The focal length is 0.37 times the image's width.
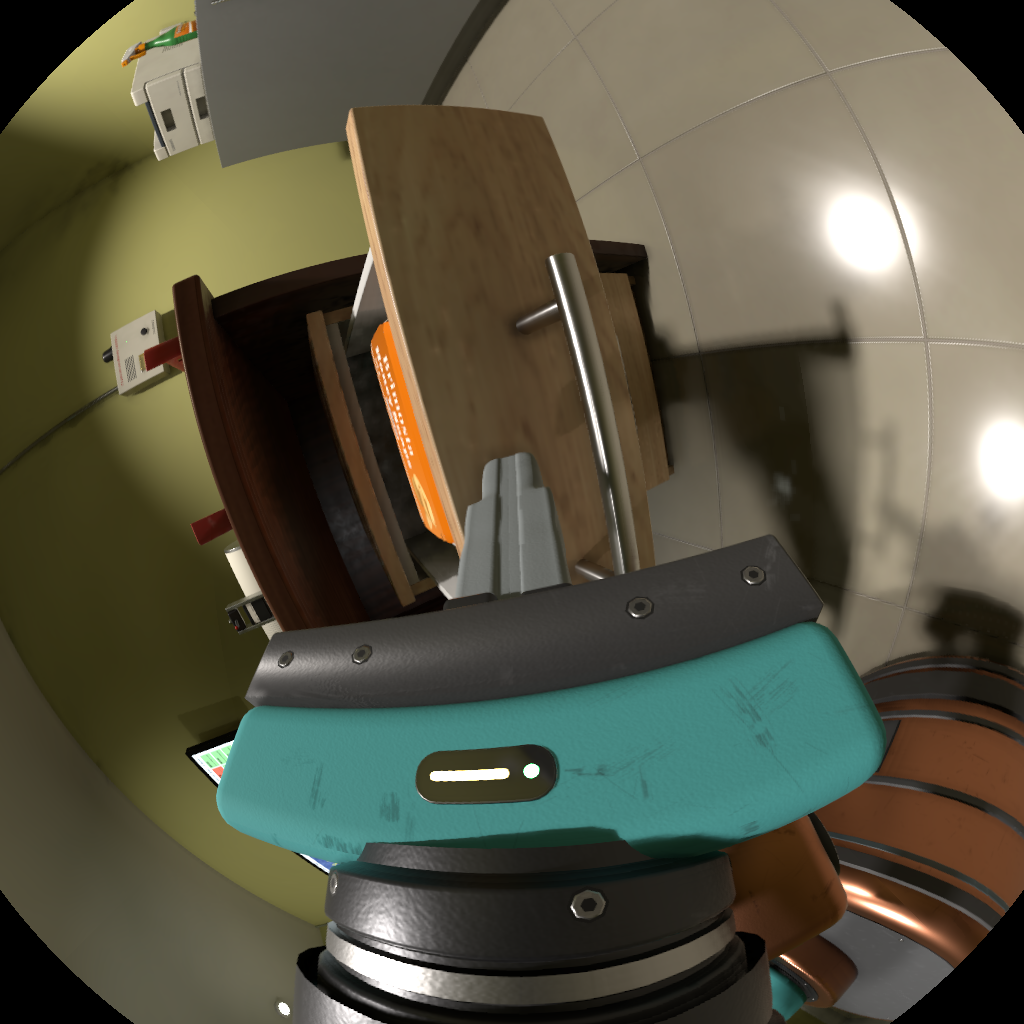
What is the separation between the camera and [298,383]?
92.8 centimetres

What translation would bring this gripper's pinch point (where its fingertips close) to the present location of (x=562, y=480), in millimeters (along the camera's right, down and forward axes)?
(24, -2, 38)

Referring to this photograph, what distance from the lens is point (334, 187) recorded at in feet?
3.538

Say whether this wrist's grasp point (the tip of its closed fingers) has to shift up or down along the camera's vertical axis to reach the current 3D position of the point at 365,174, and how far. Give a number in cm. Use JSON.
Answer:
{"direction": "up", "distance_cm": 13.8}

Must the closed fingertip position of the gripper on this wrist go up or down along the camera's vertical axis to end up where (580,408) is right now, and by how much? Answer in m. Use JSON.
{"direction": "up", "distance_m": 0.039}

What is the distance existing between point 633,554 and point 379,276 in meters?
0.168

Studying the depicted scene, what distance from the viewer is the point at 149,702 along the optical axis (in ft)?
3.375

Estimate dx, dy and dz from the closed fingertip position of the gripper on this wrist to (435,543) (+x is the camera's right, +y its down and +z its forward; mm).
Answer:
(-123, 64, 452)

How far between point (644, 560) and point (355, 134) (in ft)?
0.947

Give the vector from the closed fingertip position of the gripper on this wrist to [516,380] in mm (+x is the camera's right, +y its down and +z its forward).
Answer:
(1, -47, 17)

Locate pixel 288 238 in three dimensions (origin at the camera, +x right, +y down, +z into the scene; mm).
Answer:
(-883, -1080, 1061)

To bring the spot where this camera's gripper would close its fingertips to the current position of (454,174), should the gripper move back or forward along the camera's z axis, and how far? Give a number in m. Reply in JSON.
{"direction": "back", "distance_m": 0.018}

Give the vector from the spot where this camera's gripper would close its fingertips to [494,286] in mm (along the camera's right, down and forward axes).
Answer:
(-9, -90, 3)

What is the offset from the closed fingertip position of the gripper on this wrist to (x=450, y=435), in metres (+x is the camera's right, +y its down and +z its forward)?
(-0.027, -0.019, 0.008)

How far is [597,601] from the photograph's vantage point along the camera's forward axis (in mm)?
62

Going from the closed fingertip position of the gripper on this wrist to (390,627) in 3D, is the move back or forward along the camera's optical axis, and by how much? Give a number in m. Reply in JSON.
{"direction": "back", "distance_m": 0.083}

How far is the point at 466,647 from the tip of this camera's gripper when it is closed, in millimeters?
99

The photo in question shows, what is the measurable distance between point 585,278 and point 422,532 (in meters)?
0.557

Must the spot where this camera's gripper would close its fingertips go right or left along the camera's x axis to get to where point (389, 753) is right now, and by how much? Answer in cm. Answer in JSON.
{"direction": "left", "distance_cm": 1.9}

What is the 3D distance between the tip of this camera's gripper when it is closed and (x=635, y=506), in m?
0.097
